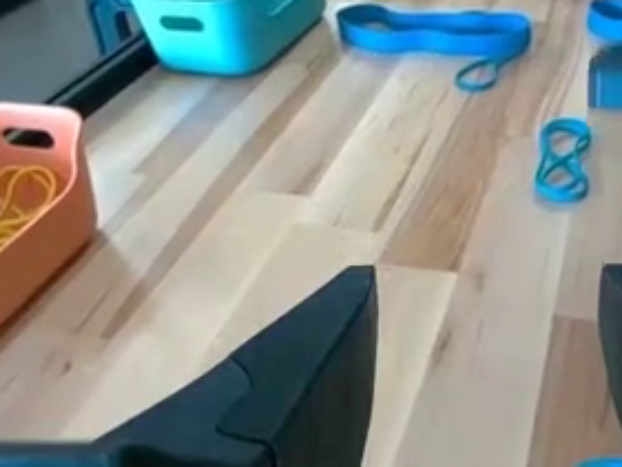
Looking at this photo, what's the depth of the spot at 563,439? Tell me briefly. Seen from the camera, the spot at 563,439 lies at a depth of 238 millimeters.
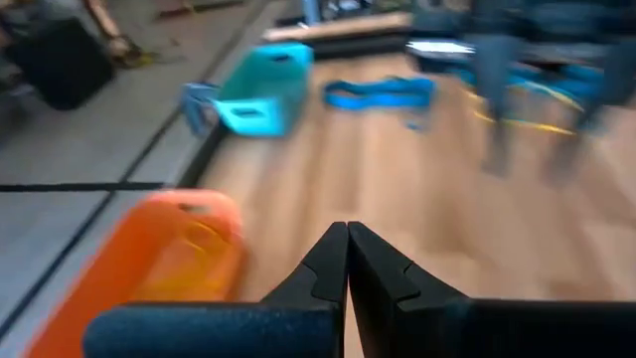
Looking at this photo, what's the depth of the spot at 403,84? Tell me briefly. Seen from the camera, the spot at 403,84 lies at a depth of 420 millimeters.
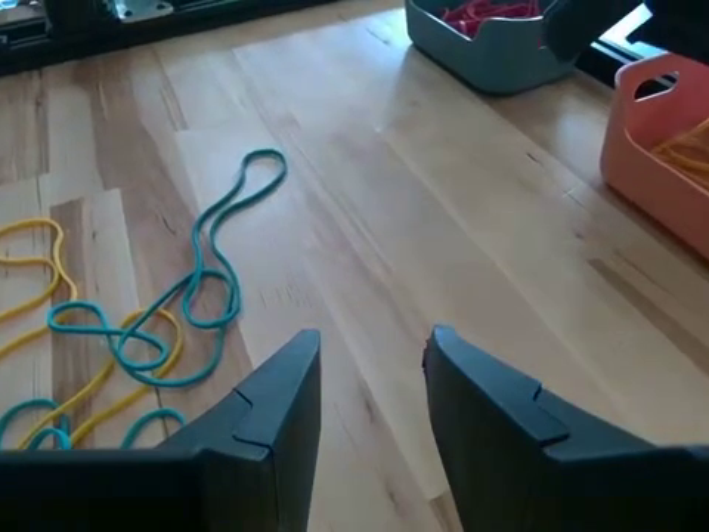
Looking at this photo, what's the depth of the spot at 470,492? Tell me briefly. Seen from the camera, the spot at 470,492 lies at a depth of 79 millimeters.
